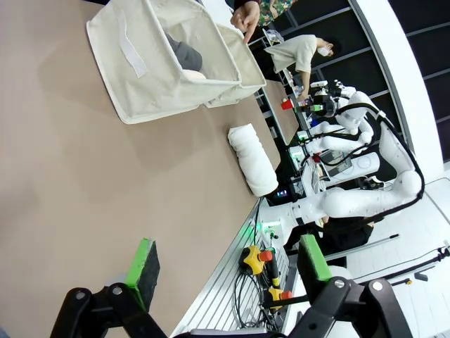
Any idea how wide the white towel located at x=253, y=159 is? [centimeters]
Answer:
It's about 8.1 centimeters across.
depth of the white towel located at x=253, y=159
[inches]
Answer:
That's 28.0 inches.
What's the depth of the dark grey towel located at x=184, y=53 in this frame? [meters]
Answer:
The dark grey towel located at x=184, y=53 sits about 0.503 meters away.
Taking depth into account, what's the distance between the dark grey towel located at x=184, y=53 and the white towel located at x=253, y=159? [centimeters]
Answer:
approx 34.5 centimeters
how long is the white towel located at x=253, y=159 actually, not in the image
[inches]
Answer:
Around 8.3 inches, longest side.
